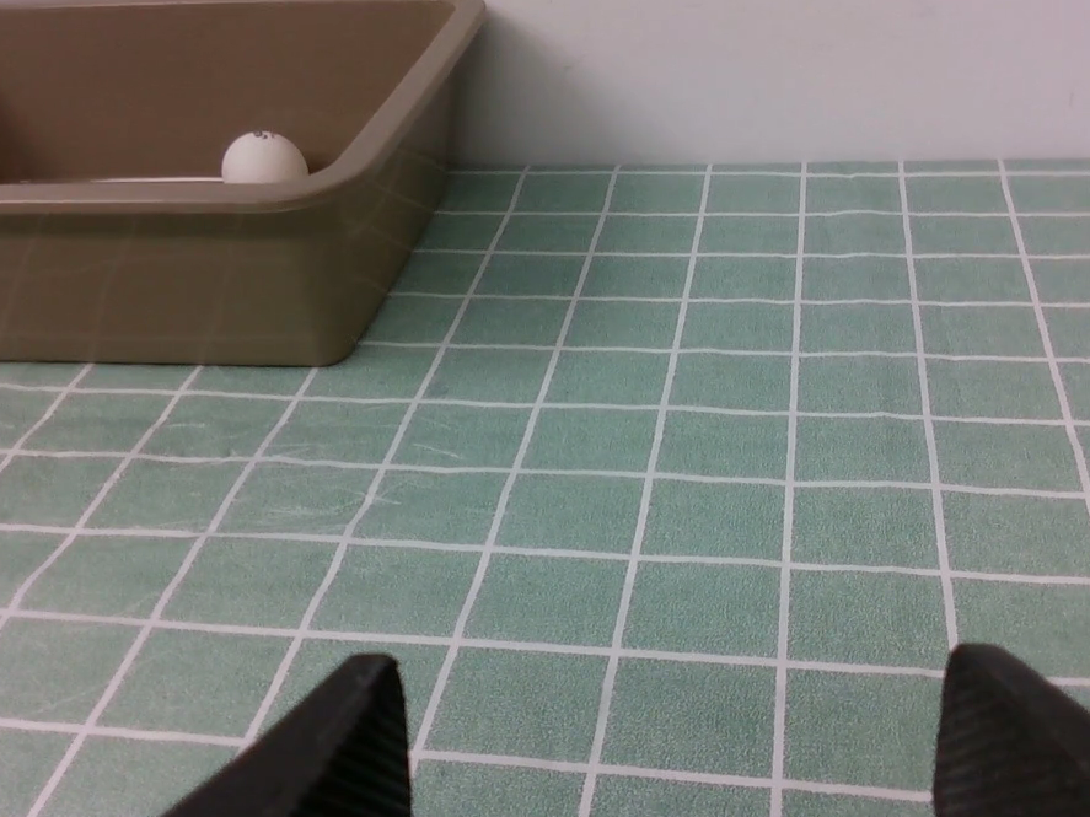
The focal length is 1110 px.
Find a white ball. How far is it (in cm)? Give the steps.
Position in the image: (262, 160)
Opposite edges: (224, 157), (302, 157)
Span in pixels = 302 - 224 = 78 px
Actual span ≈ 3.7 cm
Depth = focal length * actual span / span in pixels = 1110 * 3.7 / 78 = 52.7 cm
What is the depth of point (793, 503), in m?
0.370
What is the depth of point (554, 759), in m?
0.296
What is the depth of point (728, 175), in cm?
57.2
